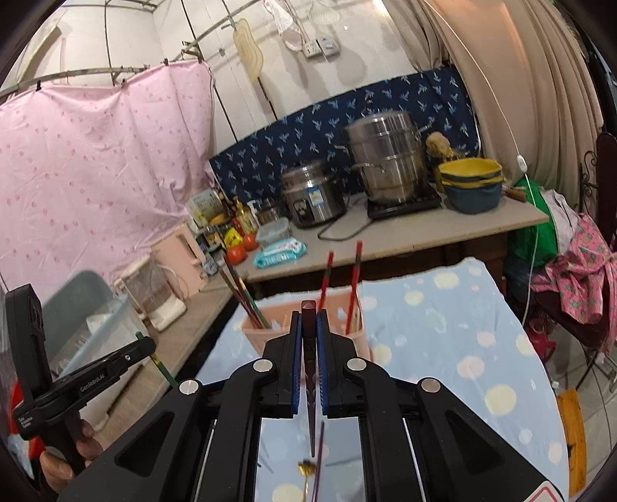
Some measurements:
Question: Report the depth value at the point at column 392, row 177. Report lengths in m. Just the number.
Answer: 0.753

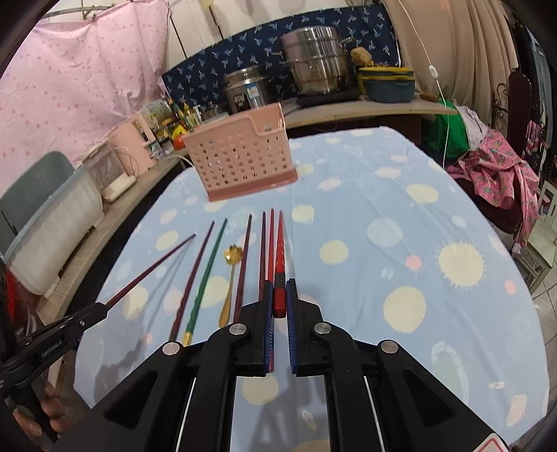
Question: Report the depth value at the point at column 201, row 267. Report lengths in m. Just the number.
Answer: 0.292

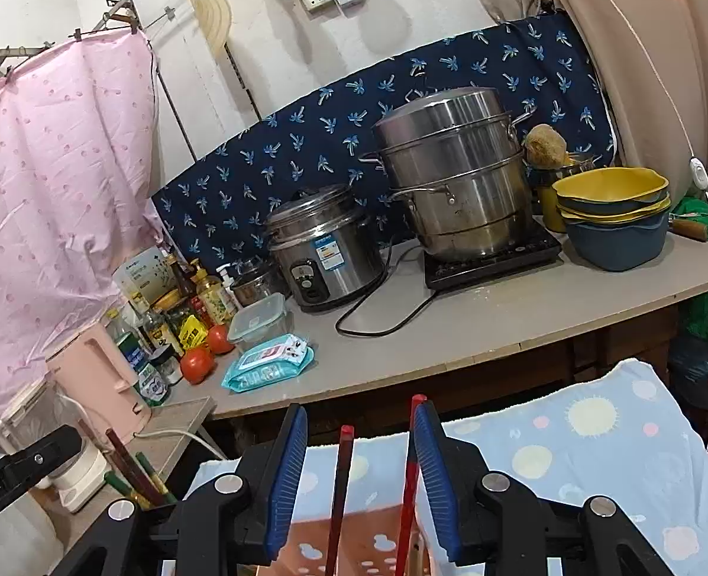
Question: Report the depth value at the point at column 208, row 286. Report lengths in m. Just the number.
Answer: 1.030

